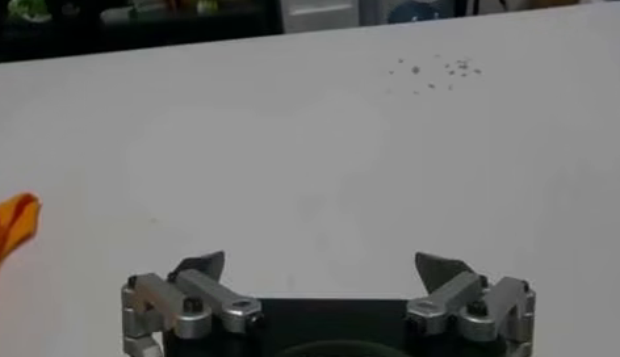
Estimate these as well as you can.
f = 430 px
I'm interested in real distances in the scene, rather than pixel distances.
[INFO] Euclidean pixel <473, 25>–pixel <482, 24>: 1.3 centimetres
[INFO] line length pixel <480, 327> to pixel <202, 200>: 27.5 centimetres
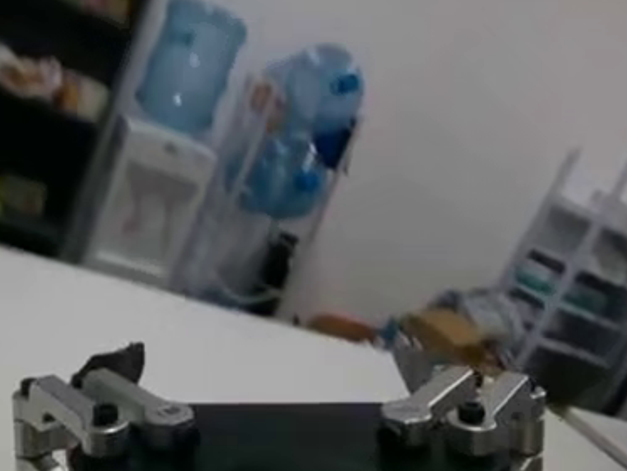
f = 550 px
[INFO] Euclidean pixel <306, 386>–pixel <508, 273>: 248.6 centimetres
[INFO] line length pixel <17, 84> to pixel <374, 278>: 175.4 centimetres
